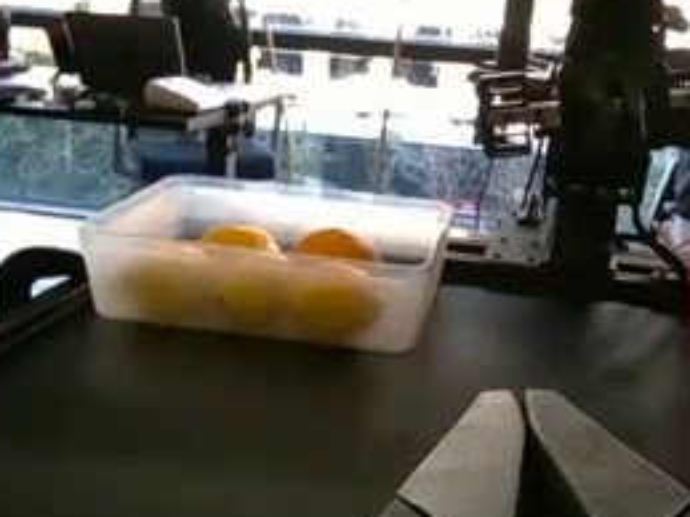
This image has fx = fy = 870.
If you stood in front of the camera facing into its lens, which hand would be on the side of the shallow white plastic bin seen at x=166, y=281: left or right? Right.
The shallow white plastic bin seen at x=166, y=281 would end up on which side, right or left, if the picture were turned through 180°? Right.
